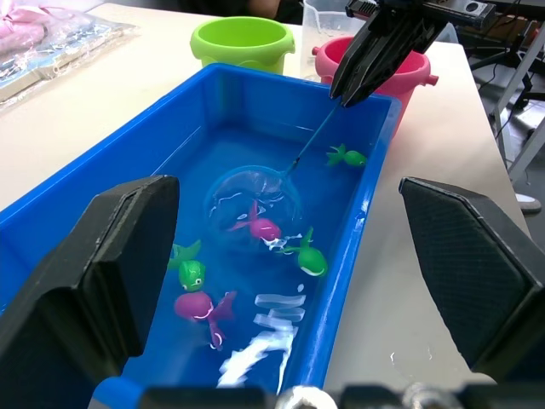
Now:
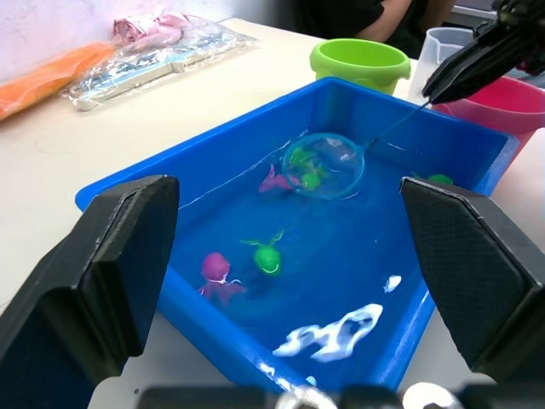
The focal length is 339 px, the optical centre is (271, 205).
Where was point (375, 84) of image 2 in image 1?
[262, 64]
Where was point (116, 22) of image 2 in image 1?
out of view
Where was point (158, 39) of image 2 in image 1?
[15, 41]
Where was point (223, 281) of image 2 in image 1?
hidden
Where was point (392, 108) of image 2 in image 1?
[284, 88]
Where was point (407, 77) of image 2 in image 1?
[292, 50]
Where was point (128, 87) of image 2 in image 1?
out of view
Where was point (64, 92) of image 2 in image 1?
out of view
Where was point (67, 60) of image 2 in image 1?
out of view
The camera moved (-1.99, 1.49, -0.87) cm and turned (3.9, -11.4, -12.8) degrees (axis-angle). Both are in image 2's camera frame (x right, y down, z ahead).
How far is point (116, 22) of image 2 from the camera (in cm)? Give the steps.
Same point in image 1: out of view, so can't triangulate
Depth ≈ 57.0 cm
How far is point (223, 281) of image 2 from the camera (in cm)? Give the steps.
Same point in image 1: hidden, so can't triangulate
Depth ≈ 21.6 cm
